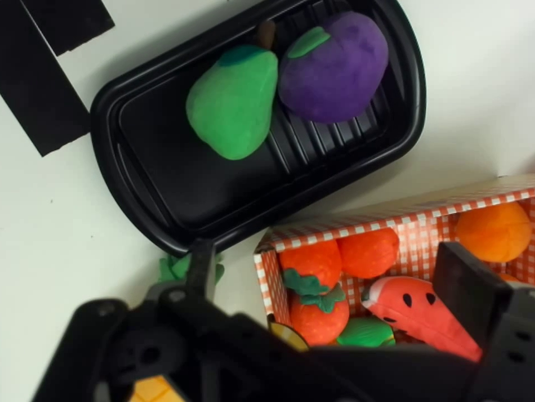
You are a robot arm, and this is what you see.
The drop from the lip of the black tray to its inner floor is 3.1 centimeters.
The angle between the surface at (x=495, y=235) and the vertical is 61°.
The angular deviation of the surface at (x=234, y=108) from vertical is 75°.
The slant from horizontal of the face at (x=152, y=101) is 4°.
